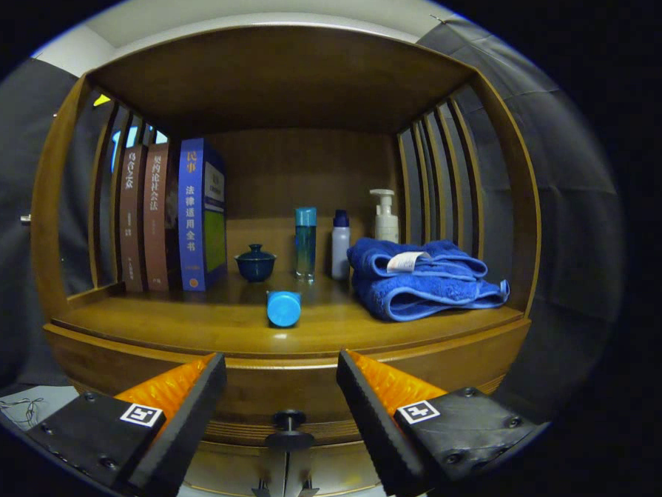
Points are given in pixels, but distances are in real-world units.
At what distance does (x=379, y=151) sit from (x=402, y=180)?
0.300 ft

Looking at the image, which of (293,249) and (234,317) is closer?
(234,317)

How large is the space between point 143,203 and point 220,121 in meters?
0.273

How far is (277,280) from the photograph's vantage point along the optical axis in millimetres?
399

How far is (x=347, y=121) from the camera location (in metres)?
0.466

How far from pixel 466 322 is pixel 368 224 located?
339 millimetres

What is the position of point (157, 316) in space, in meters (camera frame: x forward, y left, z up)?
(0.192, 0.174, -0.080)

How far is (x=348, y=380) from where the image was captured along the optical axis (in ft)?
0.381

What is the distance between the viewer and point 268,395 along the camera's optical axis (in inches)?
5.43

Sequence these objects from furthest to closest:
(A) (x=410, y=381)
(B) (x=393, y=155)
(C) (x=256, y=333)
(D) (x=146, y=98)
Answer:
(B) (x=393, y=155), (D) (x=146, y=98), (C) (x=256, y=333), (A) (x=410, y=381)

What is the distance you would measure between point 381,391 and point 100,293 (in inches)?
13.72

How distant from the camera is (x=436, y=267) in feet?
0.809

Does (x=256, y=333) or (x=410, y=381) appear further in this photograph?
(x=256, y=333)

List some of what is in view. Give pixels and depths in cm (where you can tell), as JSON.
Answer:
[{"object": "cabinet", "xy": [98, 207], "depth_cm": 21.2}, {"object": "drawer", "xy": [246, 412]}, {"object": "small lidded cup", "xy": [256, 264], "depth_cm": 36.8}, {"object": "blue bottle", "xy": [284, 307], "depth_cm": 19.8}, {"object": "folded blue towel", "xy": [422, 280], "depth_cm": 22.9}]

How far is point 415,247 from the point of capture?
31.7cm

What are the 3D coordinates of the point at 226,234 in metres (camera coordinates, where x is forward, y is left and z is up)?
(0.459, 0.210, 0.035)

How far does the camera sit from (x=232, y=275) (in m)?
0.437

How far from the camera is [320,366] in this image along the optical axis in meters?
0.144
